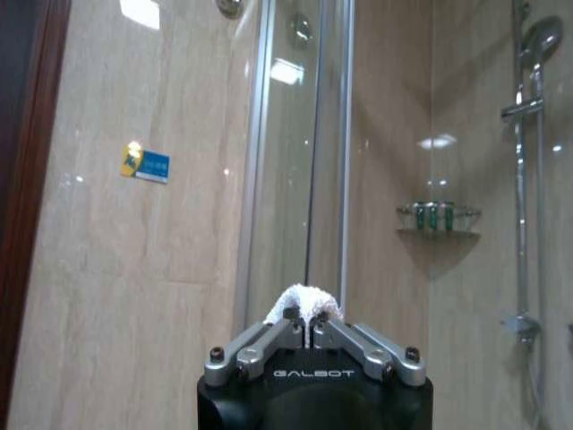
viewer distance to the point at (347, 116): 54.3 cm.
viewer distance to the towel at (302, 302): 18.3 cm.
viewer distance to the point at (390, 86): 124.8 cm.
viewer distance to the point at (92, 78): 75.9 cm.
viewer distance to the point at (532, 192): 94.1 cm.
